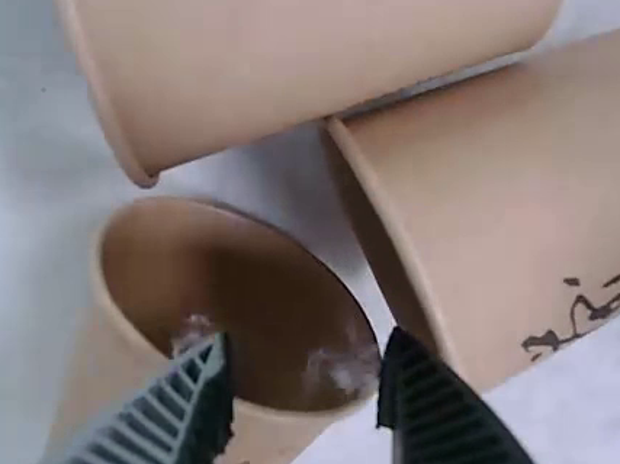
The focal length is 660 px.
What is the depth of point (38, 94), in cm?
16.2
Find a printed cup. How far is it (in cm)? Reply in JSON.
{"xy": [533, 224], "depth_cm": 12.2}
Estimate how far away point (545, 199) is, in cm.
12.3
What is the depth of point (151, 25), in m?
0.10
